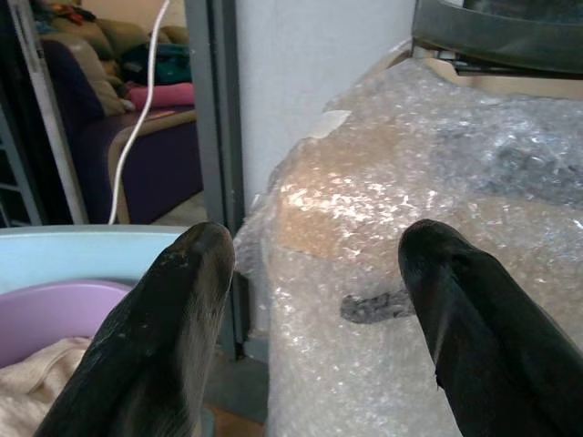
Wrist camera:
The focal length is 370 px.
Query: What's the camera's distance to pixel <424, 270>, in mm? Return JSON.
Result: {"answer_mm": 88}
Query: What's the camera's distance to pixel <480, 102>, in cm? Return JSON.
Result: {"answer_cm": 18.7}
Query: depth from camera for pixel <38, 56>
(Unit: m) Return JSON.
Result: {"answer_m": 1.056}
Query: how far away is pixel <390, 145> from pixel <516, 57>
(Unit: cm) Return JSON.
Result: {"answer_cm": 36.1}
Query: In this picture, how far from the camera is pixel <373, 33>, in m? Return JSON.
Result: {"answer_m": 0.618}
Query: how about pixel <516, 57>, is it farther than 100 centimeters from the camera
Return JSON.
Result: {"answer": false}
